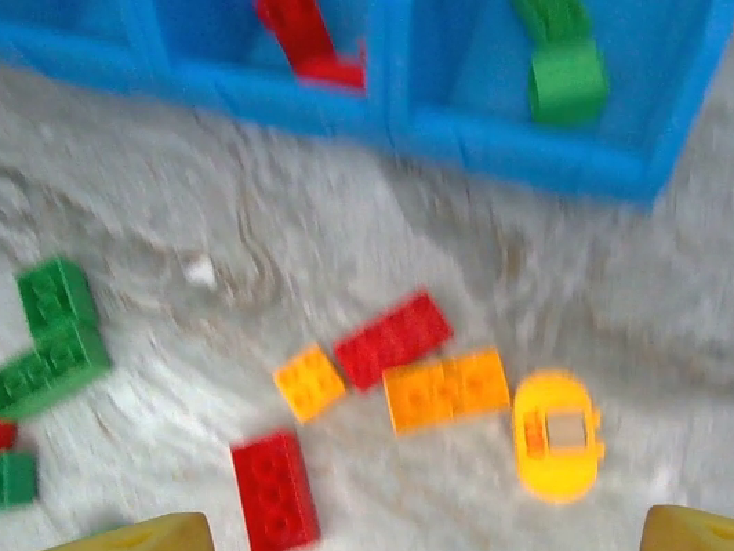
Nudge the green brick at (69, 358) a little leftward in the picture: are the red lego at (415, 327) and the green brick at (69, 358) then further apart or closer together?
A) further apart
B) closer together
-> A)
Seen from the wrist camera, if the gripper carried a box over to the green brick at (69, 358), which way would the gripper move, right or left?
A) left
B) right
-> A)
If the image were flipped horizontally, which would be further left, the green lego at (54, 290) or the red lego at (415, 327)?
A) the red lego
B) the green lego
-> A)
